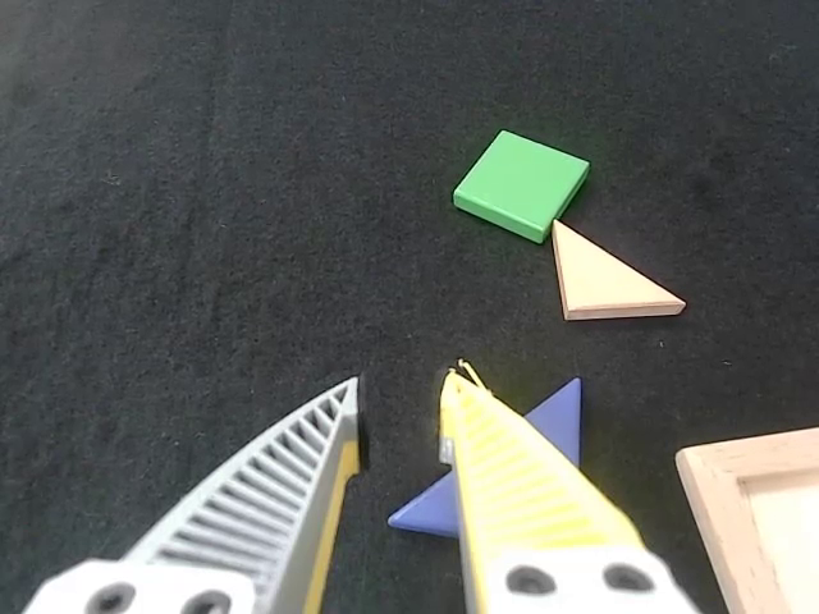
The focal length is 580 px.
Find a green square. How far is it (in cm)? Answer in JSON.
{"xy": [521, 184], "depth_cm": 20.3}
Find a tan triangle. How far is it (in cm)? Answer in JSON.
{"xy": [602, 287], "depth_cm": 18.0}
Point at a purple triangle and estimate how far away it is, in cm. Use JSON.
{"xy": [430, 512], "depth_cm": 15.2}
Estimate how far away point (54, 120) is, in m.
0.256
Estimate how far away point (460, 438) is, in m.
0.114
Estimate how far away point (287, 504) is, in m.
0.088
